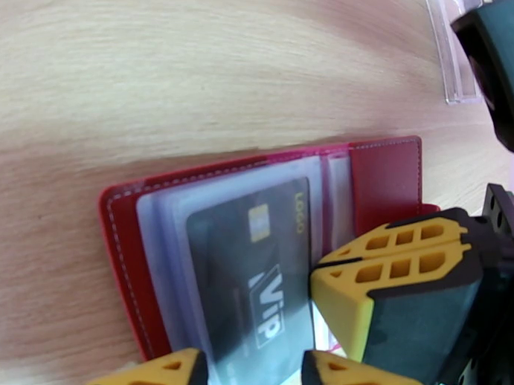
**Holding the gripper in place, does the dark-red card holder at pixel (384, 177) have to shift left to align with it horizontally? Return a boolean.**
True

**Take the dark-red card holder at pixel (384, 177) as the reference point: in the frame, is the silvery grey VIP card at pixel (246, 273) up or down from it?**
Down

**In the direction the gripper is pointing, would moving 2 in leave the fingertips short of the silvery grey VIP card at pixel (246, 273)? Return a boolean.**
False

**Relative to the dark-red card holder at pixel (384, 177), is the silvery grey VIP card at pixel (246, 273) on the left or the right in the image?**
Left

